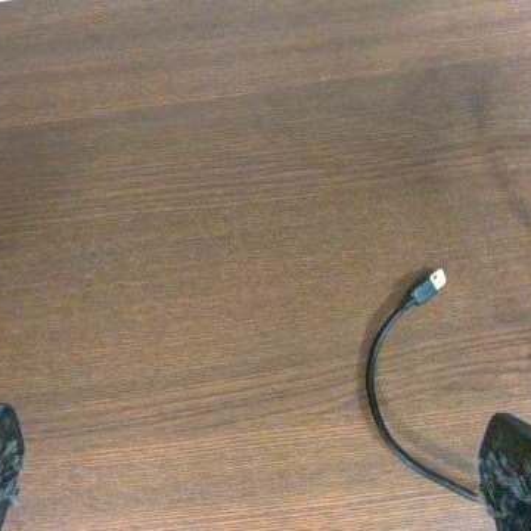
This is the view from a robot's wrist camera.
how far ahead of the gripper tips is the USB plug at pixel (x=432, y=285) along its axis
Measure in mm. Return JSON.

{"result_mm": 247}

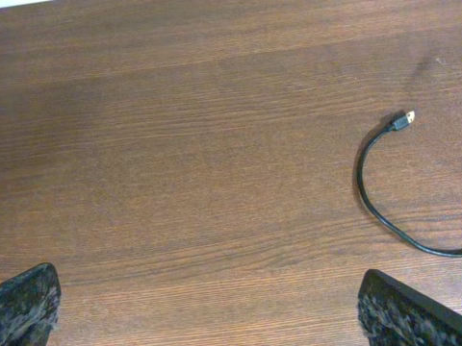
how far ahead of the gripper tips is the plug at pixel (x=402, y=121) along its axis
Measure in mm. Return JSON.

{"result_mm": 292}

